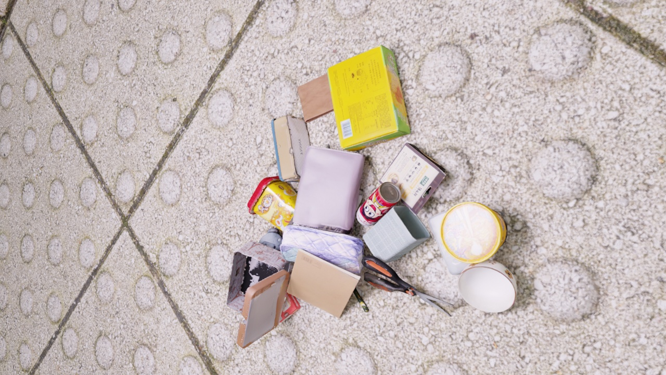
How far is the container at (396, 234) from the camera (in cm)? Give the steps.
Edge pixels: (369, 250), (418, 217)
True size ≈ 13.3 cm
Size in the image = √((418 - 369)² + (250 - 217)²) = 59 px
Focal length ≈ 480 px
Distance from the camera = focal length × true size / size in the image = 480 × 13.3 / 59 = 108.2 cm
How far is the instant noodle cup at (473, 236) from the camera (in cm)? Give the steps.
Edge pixels: (440, 232), (506, 232)
True size ≈ 13.3 cm
Size in the image = 506 - 440 = 66 px
Distance from the camera = focal length × true size / size in the image = 480 × 13.3 / 66 = 96.7 cm
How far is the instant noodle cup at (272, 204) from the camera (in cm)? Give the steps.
Edge pixels: (253, 193), (293, 216)
True size ≈ 12.1 cm
Size in the image = √((293 - 253)² + (216 - 193)²) = 46 px
Distance from the camera = focal length × true size / size in the image = 480 × 12.1 / 46 = 126.3 cm
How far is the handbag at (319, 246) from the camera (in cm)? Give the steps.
Edge pixels: (281, 240), (362, 256)
True size ≈ 19.3 cm
Size in the image = √((362 - 281)² + (256 - 240)²) = 83 px
Distance from the camera = focal length × true size / size in the image = 480 × 19.3 / 83 = 111.6 cm
